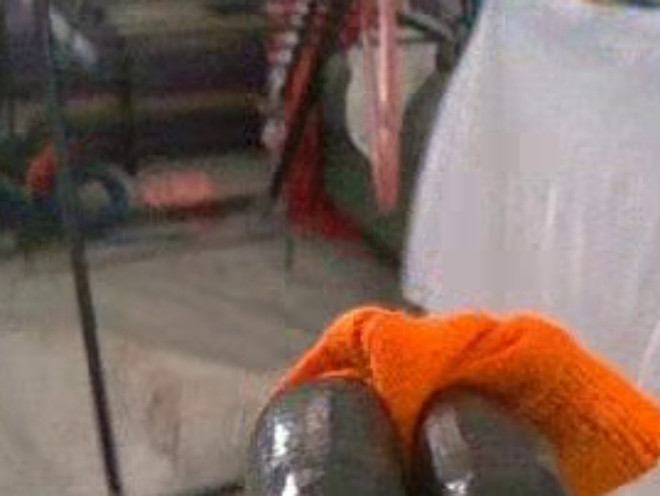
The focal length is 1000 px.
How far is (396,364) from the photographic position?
9.1 cm

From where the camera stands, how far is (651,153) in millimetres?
702

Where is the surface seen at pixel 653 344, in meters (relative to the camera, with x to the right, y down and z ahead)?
(0.232, 0.070, 0.708)

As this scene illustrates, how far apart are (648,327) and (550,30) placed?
0.249 meters

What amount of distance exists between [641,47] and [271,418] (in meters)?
0.672

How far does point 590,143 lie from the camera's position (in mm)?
776

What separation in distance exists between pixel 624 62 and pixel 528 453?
2.251 feet

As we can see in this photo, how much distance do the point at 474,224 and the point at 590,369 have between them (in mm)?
842

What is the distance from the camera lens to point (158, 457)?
1252mm

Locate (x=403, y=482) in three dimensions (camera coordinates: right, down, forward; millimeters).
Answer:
(6, 20, 83)

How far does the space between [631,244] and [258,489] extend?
70.0 centimetres

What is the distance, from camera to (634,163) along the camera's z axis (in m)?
0.728

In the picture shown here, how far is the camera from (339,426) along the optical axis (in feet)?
0.273

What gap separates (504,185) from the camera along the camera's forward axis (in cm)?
89.7

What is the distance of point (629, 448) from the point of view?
0.292 ft

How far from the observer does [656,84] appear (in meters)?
0.702

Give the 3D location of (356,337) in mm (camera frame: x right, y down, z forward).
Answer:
(3, 9, 93)
